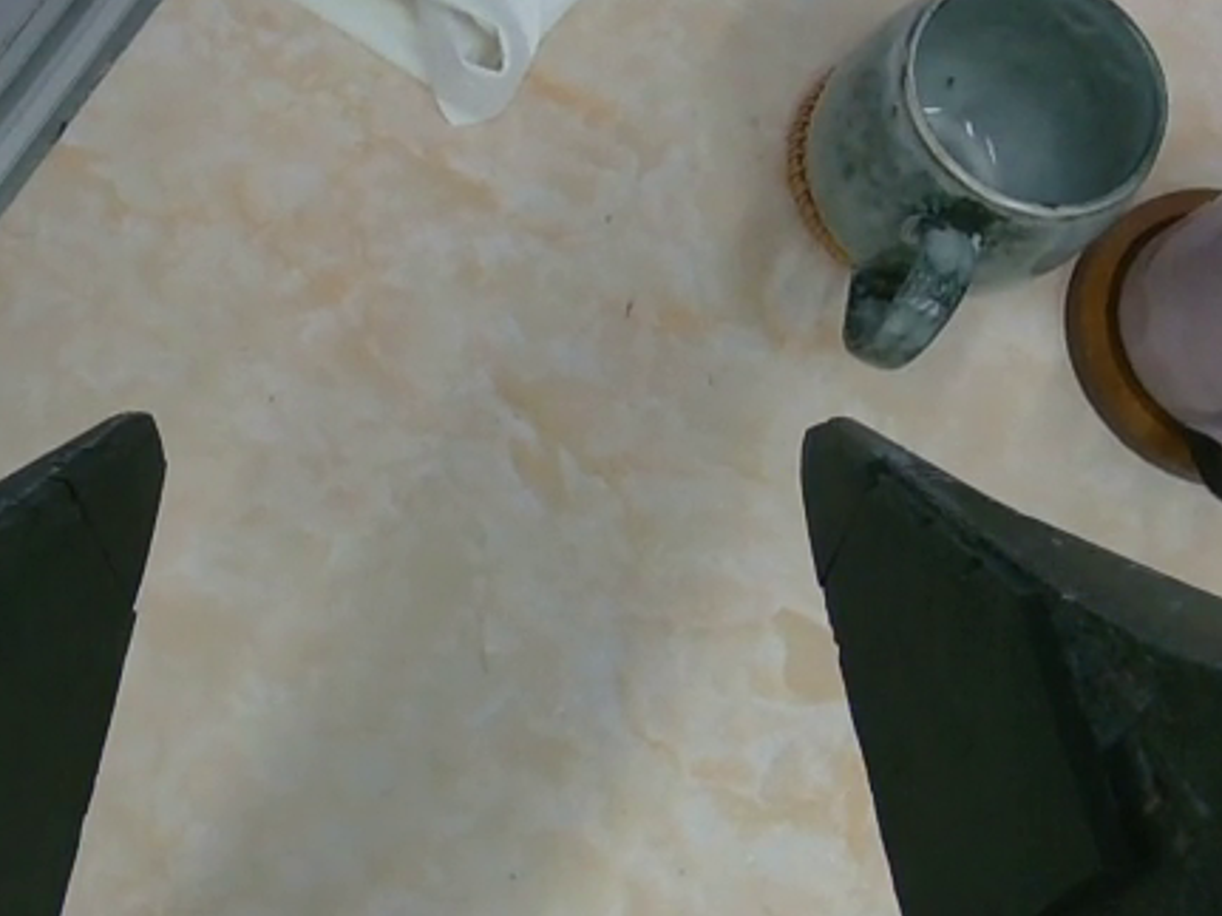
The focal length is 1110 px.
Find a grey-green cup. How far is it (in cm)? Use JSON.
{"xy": [988, 131], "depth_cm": 39.3}
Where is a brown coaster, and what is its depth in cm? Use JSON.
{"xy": [1121, 401], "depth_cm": 38.2}
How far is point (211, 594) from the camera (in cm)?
36.3
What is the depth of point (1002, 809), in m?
0.092
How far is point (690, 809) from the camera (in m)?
0.352
